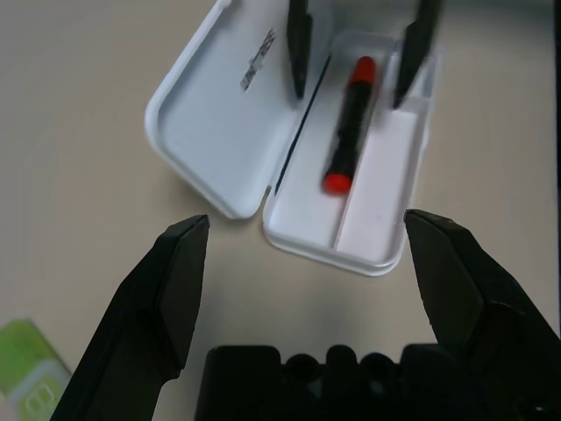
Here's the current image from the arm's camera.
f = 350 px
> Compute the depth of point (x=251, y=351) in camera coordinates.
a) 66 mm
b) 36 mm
a) 66 mm
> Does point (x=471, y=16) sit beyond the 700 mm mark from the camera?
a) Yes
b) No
b) No
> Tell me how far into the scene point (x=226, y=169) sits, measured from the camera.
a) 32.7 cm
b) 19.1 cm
b) 19.1 cm
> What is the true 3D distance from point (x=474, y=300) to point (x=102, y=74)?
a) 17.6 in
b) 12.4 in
b) 12.4 in
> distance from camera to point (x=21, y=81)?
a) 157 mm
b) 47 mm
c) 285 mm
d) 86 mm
c) 285 mm
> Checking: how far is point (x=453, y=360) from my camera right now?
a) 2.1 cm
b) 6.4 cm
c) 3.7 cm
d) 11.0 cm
b) 6.4 cm
